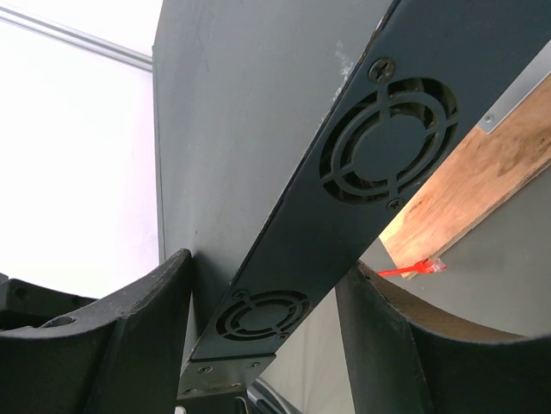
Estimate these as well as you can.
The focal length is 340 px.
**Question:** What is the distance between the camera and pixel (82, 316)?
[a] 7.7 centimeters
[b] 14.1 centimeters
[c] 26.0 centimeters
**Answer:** [a]

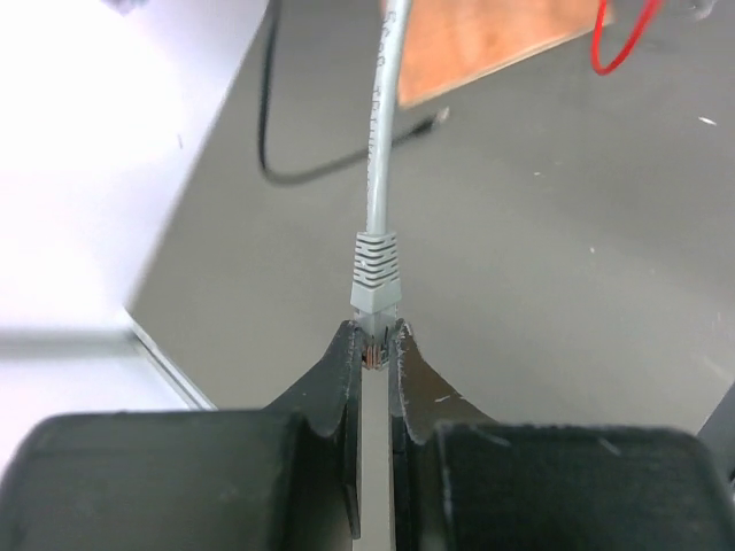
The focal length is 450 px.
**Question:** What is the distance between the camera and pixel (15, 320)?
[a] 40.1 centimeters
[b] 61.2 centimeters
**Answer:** [b]

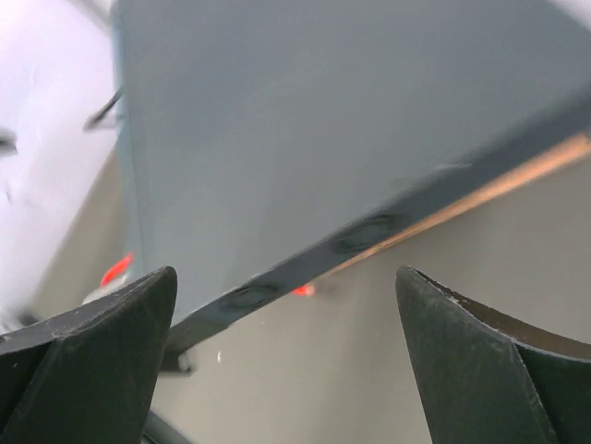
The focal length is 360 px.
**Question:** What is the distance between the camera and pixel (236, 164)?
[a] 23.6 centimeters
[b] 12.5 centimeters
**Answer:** [a]

